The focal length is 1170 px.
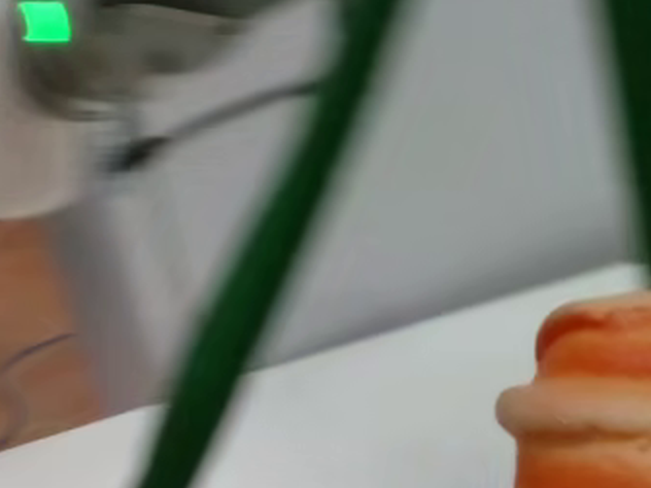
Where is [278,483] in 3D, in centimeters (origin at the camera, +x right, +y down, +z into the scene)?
(-2.4, 12.4, 62.8)

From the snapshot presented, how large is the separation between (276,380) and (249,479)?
0.340ft

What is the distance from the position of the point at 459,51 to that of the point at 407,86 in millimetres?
39

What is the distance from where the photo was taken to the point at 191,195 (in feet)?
2.321

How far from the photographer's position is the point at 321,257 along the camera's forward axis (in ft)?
2.405

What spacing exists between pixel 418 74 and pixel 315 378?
194mm

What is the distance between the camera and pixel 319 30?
69.1 cm

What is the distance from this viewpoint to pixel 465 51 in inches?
27.75

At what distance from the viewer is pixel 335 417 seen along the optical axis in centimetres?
67.3

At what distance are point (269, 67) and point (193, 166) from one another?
0.074m

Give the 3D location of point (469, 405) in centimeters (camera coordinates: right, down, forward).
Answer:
(7.8, 8.7, 64.3)

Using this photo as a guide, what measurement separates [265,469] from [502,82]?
0.888ft

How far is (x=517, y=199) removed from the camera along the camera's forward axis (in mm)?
747

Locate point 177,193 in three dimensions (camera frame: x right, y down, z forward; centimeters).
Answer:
(-8.8, -3.0, 70.6)

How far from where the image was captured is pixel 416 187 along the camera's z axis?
72.9 centimetres

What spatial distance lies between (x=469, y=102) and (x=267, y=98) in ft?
0.408

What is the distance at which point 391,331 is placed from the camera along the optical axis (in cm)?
75.1

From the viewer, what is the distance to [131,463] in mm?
693
